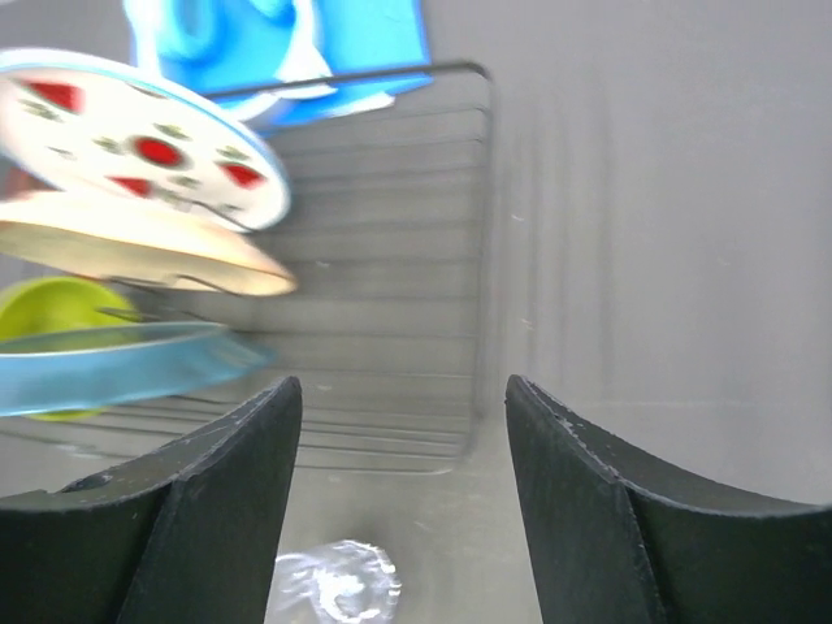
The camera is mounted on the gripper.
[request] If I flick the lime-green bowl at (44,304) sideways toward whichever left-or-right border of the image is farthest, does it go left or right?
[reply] right
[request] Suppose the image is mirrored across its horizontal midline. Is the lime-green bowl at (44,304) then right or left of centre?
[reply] left
